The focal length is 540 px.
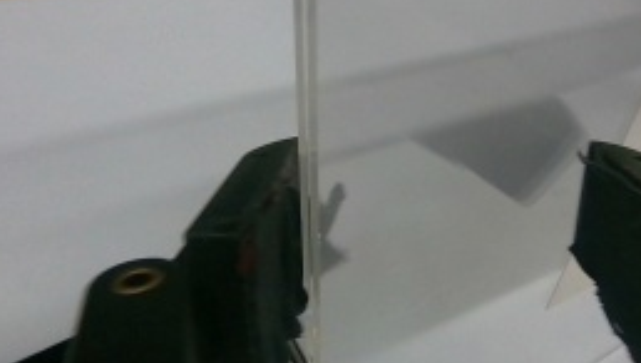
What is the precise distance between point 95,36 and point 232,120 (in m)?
0.083

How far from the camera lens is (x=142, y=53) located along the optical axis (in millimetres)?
268

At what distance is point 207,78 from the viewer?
0.262 metres

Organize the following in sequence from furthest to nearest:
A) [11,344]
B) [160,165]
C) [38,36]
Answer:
[38,36], [160,165], [11,344]

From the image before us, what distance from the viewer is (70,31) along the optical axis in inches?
10.69

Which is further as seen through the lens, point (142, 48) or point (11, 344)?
point (142, 48)

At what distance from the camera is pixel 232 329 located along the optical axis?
0.238ft

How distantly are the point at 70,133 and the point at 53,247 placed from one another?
54 mm

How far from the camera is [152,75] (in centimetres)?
26.0

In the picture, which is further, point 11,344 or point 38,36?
point 38,36

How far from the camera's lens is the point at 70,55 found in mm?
261

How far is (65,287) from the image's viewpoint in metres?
0.194

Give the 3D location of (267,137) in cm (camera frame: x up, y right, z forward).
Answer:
(1.9, -2.3, 24.4)

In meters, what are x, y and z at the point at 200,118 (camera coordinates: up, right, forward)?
(0.028, -0.052, 0.247)

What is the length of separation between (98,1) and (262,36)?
83 millimetres

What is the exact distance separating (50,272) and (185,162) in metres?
0.062

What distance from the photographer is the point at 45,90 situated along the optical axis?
0.809 feet

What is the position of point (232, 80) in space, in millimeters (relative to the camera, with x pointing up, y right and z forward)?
(48, -41, 264)

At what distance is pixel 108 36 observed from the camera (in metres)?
0.272

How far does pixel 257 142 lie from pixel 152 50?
75 millimetres

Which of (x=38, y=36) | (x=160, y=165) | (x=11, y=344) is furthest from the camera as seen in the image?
(x=38, y=36)

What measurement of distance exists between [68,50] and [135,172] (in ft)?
0.262

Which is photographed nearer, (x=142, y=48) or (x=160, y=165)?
(x=160, y=165)
